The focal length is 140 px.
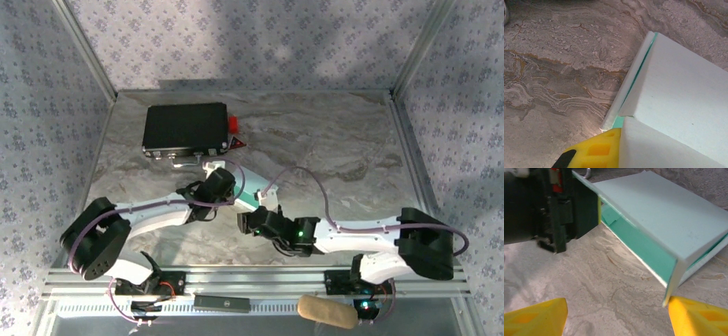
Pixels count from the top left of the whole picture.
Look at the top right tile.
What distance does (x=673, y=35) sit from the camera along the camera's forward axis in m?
0.185

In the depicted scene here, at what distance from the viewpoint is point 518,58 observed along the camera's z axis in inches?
5.61

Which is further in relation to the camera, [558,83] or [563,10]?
[563,10]

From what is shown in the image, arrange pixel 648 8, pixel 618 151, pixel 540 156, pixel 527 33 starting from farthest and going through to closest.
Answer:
pixel 648 8
pixel 527 33
pixel 540 156
pixel 618 151

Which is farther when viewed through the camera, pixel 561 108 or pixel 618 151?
pixel 561 108

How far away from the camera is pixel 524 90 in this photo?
5.35 inches

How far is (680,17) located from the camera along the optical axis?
0.195 metres

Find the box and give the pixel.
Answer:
[679, 87]

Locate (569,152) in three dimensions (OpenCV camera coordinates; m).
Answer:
(-0.022, 0.031, 0.062)

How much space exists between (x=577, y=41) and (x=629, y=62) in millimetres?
65

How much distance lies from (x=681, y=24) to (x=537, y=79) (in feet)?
0.644

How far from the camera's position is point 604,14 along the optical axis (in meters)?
0.174

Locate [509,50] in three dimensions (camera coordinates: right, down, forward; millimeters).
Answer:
(-114, -36, 143)

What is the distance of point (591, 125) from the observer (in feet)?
0.457

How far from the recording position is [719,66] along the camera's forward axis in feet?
0.609

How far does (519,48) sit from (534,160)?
113 millimetres

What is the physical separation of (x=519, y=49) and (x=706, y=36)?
240 millimetres

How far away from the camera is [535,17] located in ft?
0.514
